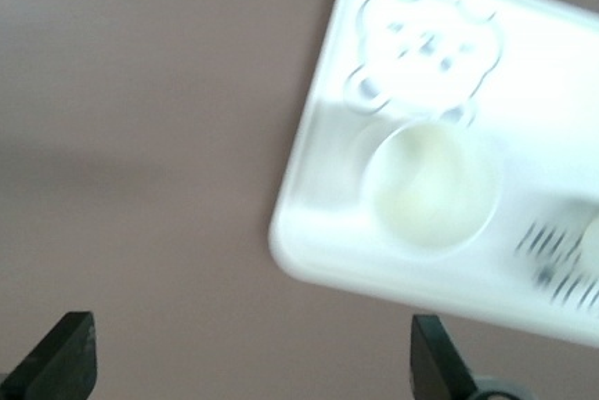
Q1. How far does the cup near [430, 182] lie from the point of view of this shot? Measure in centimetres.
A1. Approximately 36.5 cm.

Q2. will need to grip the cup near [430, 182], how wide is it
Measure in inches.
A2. Around 3.4 in across.

